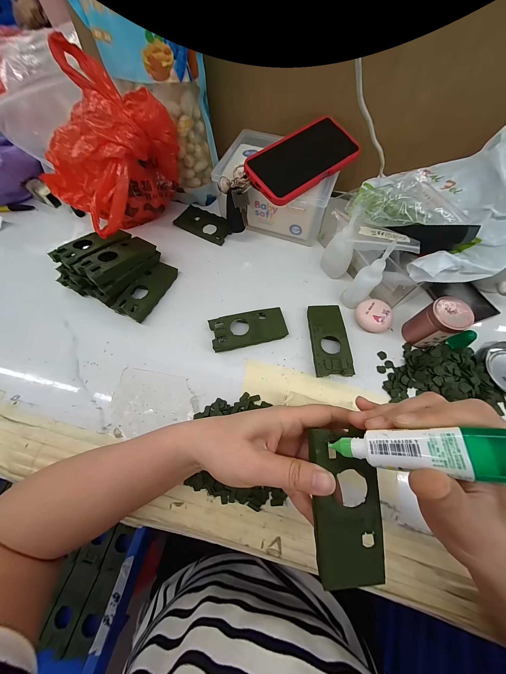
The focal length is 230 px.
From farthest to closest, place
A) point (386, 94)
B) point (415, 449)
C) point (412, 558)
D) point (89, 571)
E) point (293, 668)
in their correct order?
point (89, 571) → point (386, 94) → point (412, 558) → point (293, 668) → point (415, 449)

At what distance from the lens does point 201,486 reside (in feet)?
0.824

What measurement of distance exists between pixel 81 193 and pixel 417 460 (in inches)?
19.27

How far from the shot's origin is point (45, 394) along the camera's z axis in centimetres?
29.4

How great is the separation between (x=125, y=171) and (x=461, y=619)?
0.595 meters

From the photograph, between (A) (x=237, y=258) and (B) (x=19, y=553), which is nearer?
(B) (x=19, y=553)

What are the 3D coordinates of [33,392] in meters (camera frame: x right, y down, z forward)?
(-0.288, 0.073, 0.296)

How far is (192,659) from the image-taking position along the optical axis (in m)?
0.166

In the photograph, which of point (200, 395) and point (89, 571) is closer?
point (200, 395)

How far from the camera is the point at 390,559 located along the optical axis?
0.227 metres

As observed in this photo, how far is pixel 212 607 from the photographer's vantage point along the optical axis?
8.03 inches

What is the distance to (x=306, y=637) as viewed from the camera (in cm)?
20.1

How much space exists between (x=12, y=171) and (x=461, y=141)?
74.0 centimetres

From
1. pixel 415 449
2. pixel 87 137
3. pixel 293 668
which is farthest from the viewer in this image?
pixel 87 137

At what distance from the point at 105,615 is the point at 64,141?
2.148ft

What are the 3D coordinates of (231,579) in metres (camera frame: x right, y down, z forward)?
(-0.024, 0.268, 0.250)

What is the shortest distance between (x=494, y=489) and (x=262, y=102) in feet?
1.734

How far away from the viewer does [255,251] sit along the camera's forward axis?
39.0 cm

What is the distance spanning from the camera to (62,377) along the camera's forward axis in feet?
0.991

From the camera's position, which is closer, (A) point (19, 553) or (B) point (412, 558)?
(A) point (19, 553)

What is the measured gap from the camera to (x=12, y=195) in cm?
41.9

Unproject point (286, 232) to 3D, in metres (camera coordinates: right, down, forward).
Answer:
(0.057, -0.178, 0.384)

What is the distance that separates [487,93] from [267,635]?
0.672 meters
